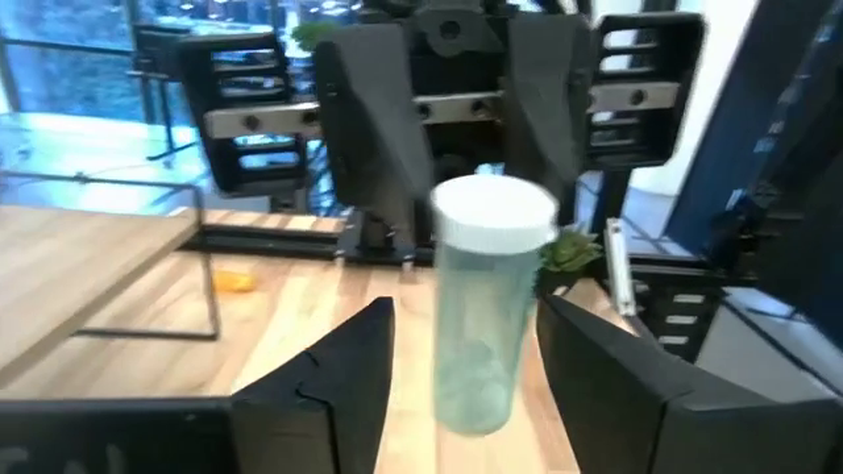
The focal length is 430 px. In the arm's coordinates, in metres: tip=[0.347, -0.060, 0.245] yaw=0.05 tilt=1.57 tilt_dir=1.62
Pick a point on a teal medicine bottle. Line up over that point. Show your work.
Teal medicine bottle: at (485, 329)
Spot straight below the gripper: (465, 315)
Gap right in the image ≈ 0.002 m
Gap up in the image ≈ -0.018 m
Image right, in the arm's axes = (cos(yaw), sin(yaw)) = (cos(0.05), sin(0.05)) = (0.999, 0.050)
Image up, in the arm's axes = (-sin(yaw), cos(yaw)) = (-0.050, 0.999)
Move = gap right · image right + gap up · image up = 0.002 · (0.999, 0.050) + (-0.018) · (-0.050, 0.999) = (0.003, -0.018) m
Goal = tip + move = (0.347, -0.060) + (0.003, -0.018) = (0.350, -0.078) m
Distance to move = √(0.003² + (-0.018)²) = 0.018 m
Already lined up (within 0.02 m)? 0.018 < 0.02, so yes
